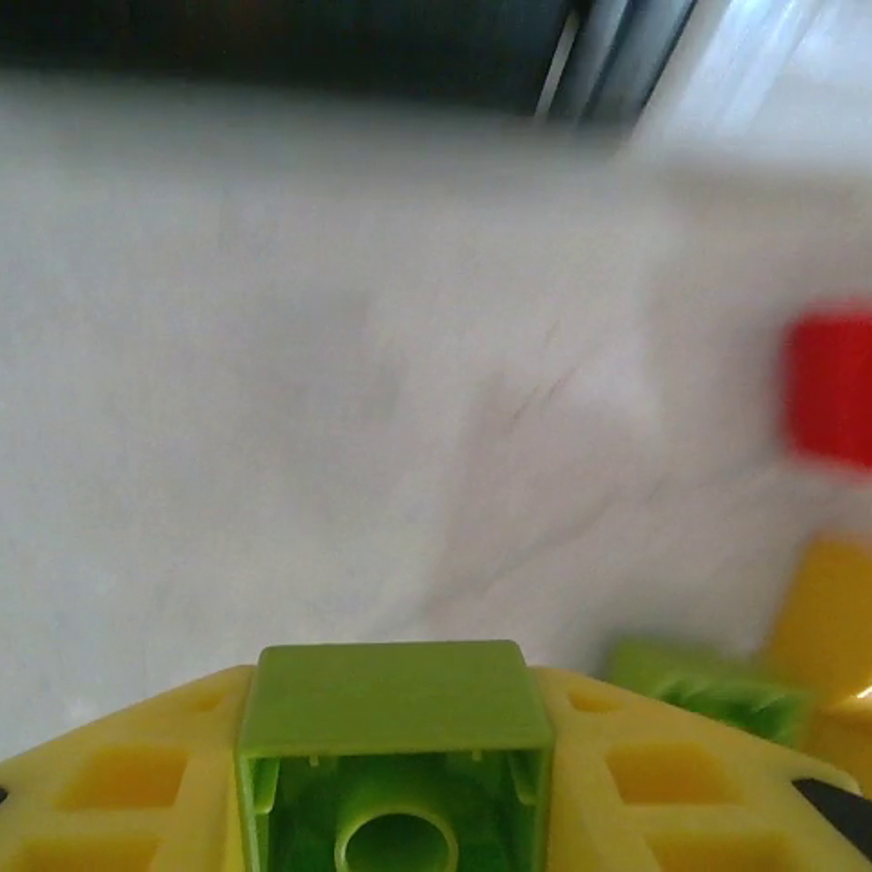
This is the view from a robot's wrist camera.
### With respect to the black bin at x=220, y=44, is the lime green lego at x=396, y=736 on the right or the left as seen in the photo?
right

### If the robot picked up the lime green lego at x=396, y=736, which way would it have to carry it in the image to reach the black bin at x=220, y=44, down or up?
up

### So if the arm pushes the gripper 0.89 inches forward, do the fingertips end up past the black bin at x=220, y=44 or not? (yes/no)
no

